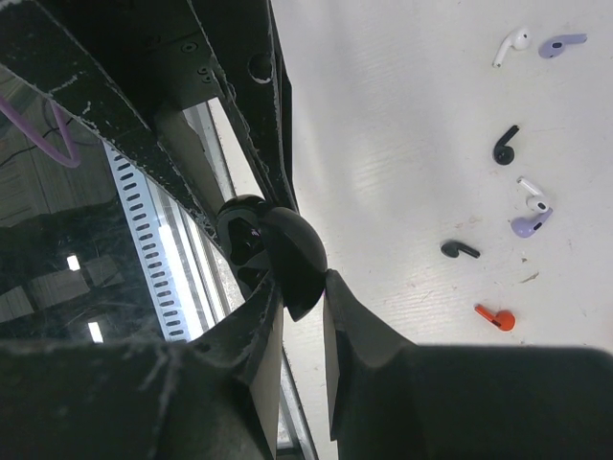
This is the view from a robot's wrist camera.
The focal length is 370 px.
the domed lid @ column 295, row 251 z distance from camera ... 12.9 cm
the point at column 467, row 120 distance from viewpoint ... 31.1 cm
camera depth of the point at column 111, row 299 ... 41.7 cm
